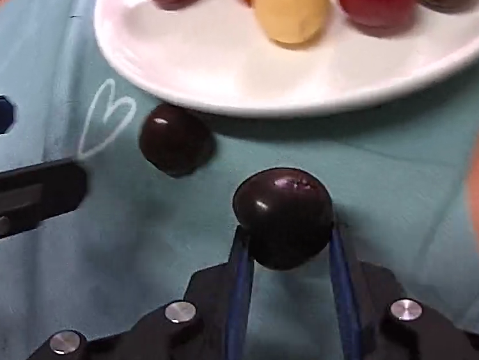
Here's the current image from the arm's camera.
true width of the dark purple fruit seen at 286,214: 26mm
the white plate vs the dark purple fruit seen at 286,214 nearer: the dark purple fruit
